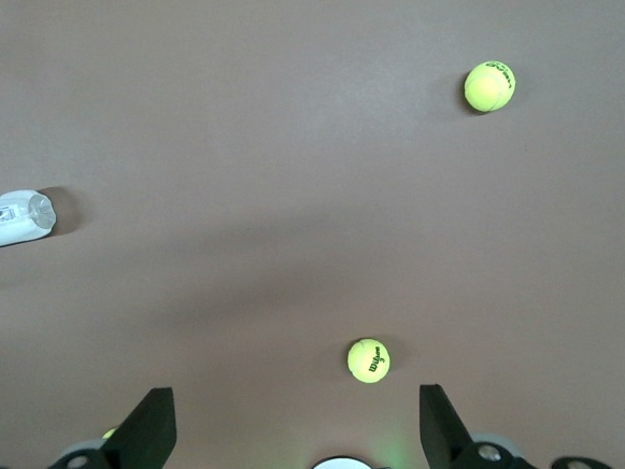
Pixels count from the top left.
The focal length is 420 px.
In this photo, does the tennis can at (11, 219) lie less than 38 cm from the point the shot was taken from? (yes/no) no
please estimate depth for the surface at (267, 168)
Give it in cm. 65.1
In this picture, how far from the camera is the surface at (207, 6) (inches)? 23.8
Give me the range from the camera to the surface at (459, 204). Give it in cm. 65.1
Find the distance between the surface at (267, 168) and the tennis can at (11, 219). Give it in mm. 378
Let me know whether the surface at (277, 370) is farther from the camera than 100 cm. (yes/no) no
